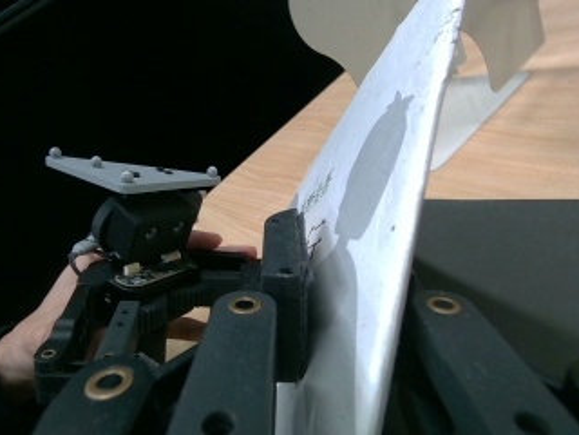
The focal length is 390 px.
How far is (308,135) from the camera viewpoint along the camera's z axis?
0.503 meters

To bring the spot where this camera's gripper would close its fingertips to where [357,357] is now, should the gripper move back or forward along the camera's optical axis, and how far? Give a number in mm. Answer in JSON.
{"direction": "back", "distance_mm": 46}

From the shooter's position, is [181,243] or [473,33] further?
[473,33]

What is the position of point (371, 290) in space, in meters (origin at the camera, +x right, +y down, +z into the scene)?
(0.015, 0.013, 0.071)

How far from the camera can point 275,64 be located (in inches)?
38.03

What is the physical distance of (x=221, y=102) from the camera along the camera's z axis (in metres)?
0.949

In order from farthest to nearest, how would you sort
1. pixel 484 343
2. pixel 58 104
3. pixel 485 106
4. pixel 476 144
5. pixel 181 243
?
pixel 58 104 > pixel 485 106 > pixel 476 144 > pixel 181 243 > pixel 484 343

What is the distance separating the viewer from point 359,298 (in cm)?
7.4

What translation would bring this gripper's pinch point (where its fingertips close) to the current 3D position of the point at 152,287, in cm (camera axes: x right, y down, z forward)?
(-7.7, 2.9, 8.7)

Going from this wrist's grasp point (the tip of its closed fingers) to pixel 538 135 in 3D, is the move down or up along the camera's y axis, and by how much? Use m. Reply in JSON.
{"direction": "up", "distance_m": 0.063}

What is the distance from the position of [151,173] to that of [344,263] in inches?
6.01

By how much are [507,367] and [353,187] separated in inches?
2.08

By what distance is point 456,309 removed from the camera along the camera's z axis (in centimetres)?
7.2

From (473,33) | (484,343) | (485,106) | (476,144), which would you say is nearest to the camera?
(484,343)

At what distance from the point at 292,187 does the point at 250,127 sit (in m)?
0.612

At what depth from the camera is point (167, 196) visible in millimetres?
212

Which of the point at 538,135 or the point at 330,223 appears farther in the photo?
the point at 538,135

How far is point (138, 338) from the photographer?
179mm

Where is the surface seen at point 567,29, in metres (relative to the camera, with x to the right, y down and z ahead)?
(0.248, -0.168, 0.352)

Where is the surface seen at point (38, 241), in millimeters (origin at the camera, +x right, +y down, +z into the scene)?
(-592, 57, 917)

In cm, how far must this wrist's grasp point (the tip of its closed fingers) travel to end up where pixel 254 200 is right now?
34.0

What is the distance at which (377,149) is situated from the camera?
9.1 centimetres

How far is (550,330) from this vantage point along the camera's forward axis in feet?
0.401

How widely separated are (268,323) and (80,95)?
0.957 metres

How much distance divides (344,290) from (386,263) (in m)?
0.013

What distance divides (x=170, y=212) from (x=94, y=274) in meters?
0.051

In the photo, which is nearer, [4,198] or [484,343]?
[484,343]
